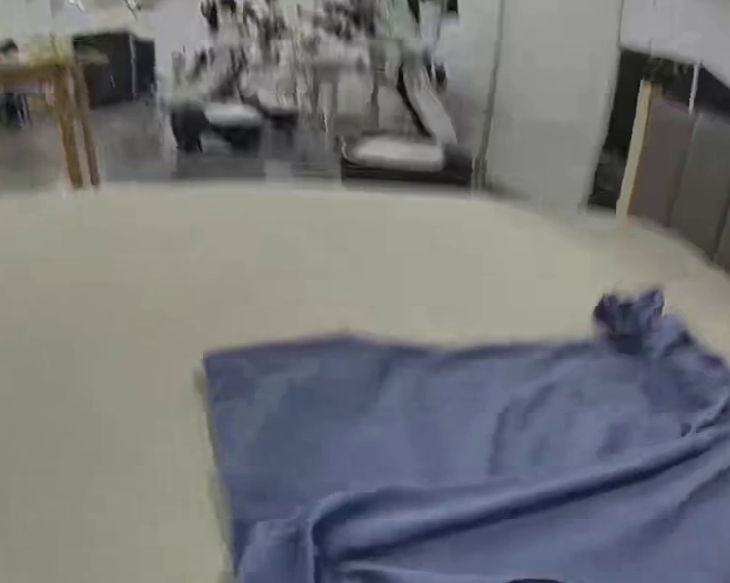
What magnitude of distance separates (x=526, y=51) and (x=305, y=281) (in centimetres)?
312.1

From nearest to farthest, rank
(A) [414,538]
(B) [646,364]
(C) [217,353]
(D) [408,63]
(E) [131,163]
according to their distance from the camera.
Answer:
1. (A) [414,538]
2. (C) [217,353]
3. (B) [646,364]
4. (D) [408,63]
5. (E) [131,163]

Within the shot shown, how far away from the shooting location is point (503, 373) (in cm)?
40.4

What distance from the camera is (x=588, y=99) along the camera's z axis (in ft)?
8.423

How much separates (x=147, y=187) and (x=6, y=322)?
53.8cm

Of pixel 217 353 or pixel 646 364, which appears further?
pixel 646 364

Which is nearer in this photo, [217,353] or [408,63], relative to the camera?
[217,353]

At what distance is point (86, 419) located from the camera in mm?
275

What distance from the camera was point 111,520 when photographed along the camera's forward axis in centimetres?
21.1

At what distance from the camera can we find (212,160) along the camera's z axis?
3.292 metres

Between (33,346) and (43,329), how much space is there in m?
0.030

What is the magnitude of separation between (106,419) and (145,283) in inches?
8.78

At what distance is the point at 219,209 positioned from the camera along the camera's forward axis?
0.736 meters

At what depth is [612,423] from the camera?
36.3cm

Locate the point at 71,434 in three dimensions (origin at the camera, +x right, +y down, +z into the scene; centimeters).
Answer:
(-19.3, 9.3, 26.0)

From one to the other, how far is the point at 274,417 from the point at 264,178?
279.5 centimetres

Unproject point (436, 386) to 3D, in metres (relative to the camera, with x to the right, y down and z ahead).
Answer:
(0.058, 0.073, 0.368)

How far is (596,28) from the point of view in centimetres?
238.2

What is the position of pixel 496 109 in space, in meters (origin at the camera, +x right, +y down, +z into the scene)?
(0.995, -1.318, 3.280)

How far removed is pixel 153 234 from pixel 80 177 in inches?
45.32

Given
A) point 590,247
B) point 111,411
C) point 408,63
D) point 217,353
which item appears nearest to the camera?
point 111,411

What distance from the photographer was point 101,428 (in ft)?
0.887

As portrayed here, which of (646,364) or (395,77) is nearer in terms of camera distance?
(646,364)
